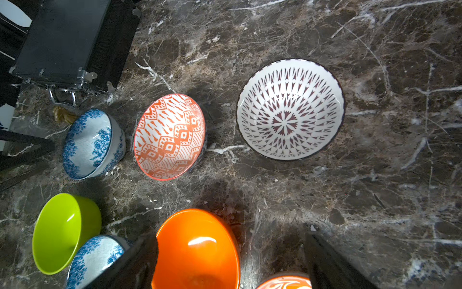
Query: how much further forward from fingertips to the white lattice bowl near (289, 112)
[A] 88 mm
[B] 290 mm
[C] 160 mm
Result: [C] 160 mm
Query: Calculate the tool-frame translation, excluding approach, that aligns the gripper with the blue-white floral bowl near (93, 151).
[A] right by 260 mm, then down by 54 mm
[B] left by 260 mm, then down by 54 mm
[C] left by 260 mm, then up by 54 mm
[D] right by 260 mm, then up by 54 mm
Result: [B] left by 260 mm, then down by 54 mm
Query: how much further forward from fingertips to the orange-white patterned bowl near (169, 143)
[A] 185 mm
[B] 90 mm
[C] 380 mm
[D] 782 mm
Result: [A] 185 mm
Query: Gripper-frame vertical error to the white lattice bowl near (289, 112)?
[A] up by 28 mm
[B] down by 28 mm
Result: [A] up by 28 mm
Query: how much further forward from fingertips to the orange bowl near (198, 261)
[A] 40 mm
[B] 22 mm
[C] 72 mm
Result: [C] 72 mm
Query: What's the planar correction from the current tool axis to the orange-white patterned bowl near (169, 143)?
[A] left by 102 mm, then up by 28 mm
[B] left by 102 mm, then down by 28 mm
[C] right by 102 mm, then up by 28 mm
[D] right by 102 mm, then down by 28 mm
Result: [B] left by 102 mm, then down by 28 mm
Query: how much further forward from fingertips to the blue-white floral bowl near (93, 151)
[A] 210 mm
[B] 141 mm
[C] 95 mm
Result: [A] 210 mm
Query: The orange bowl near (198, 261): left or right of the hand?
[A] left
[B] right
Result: [A] left
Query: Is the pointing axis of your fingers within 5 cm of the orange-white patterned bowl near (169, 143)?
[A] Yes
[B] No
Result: [B] No
